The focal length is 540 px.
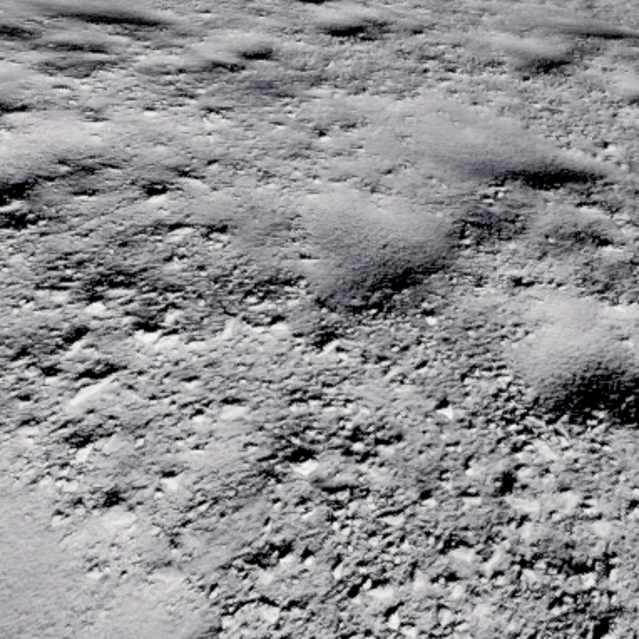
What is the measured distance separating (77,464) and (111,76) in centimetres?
322

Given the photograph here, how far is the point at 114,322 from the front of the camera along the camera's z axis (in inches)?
95.7

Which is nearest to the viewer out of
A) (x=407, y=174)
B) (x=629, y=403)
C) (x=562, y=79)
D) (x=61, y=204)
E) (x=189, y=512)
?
(x=189, y=512)

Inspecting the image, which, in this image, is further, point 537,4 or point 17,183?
point 537,4

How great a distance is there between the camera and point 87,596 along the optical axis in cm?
173

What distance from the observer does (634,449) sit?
7.11 ft

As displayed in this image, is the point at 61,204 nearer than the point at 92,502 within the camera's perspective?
No

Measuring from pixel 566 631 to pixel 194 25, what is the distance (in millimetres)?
5385

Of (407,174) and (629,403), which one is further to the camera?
(407,174)

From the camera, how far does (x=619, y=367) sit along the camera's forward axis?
2464 millimetres

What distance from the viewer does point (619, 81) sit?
515 cm

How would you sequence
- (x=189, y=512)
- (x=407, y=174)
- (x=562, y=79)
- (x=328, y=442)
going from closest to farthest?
(x=189, y=512) < (x=328, y=442) < (x=407, y=174) < (x=562, y=79)

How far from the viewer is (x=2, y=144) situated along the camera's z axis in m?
3.28

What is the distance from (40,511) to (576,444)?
76.6 inches

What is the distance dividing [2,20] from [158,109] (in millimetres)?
1889

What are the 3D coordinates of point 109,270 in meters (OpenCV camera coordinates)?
(-0.99, -0.25, 2.65)

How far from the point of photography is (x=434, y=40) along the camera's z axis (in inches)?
218

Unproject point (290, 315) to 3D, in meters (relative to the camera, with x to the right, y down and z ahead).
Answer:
(-0.13, -0.03, 2.53)

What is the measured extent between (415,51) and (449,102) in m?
1.27

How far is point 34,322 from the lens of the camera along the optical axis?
240cm

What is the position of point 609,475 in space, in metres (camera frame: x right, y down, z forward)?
(1.14, 0.60, 2.08)

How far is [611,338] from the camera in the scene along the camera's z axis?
8.49 feet

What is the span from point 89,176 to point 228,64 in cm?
198
